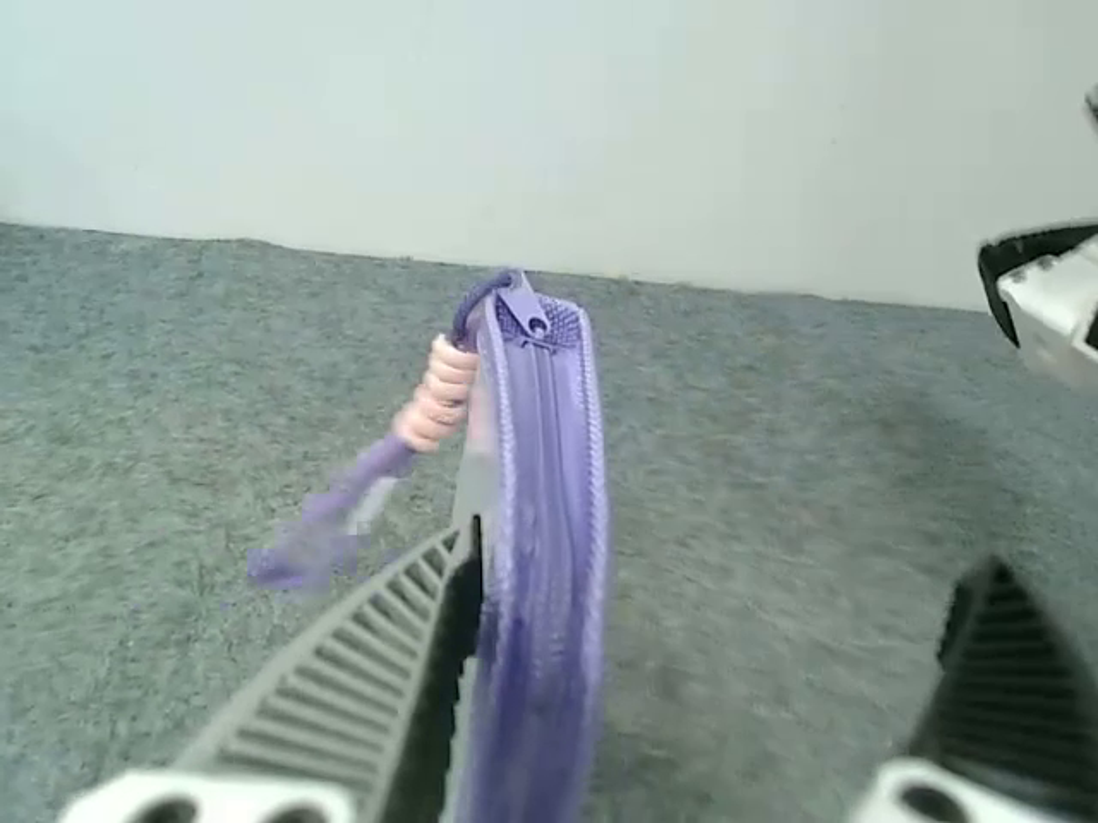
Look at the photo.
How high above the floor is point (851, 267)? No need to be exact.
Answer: Its height is 3 centimetres.
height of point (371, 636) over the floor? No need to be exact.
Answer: It's 23 centimetres up.
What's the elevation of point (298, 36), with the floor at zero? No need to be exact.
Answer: It's 15 centimetres up.
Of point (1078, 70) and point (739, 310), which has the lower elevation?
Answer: It's point (739, 310).
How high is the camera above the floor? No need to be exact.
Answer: The camera is at 32 centimetres.
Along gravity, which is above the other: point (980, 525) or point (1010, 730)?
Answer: It's point (1010, 730).
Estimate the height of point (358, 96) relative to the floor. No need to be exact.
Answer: It's 12 centimetres up.
